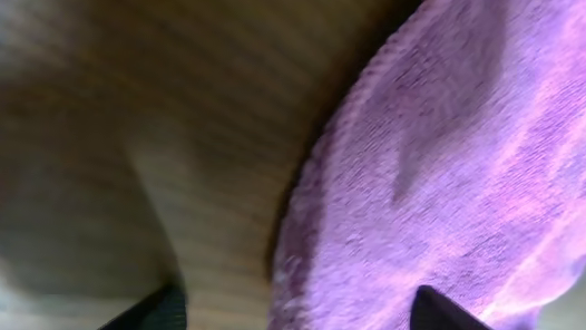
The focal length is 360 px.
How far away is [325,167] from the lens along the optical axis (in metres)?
0.09

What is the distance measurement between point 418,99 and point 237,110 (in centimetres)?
4.9

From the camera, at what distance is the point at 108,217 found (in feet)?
0.24

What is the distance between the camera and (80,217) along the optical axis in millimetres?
70

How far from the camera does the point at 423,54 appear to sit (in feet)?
0.29

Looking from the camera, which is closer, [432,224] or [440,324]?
[440,324]

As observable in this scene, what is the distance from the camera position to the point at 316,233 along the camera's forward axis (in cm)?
9.0

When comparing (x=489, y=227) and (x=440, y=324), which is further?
(x=489, y=227)

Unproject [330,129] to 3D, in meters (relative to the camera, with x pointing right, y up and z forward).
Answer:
(0.009, 0.008, 0.086)

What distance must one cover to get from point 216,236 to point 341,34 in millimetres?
55

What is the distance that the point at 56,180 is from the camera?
64 mm

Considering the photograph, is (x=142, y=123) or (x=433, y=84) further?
(x=433, y=84)

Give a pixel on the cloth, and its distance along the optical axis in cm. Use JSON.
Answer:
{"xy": [470, 163], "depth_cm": 12.2}

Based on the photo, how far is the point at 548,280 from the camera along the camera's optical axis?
23.8cm

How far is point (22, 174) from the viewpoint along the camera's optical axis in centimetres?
6.1

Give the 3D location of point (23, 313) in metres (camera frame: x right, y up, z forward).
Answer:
(-0.057, -0.031, 0.075)

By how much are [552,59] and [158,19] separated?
117 mm

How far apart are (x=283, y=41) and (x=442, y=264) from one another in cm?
12.1
